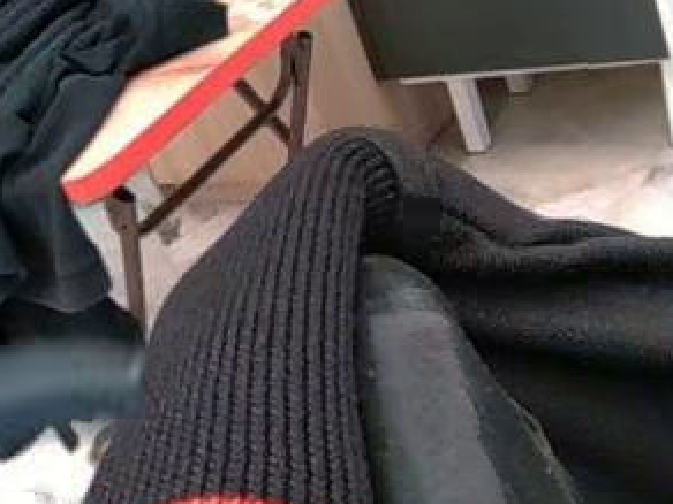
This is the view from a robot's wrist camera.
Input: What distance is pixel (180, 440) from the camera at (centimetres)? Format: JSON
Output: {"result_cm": 6.2}
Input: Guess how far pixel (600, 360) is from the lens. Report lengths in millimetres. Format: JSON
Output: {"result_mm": 97}
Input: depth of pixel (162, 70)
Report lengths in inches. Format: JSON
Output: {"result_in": 27.7}
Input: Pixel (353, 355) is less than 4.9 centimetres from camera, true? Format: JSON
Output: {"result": false}
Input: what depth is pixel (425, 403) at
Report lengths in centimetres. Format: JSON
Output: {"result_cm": 6.7}
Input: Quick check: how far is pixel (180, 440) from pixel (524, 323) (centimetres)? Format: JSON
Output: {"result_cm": 4.7}
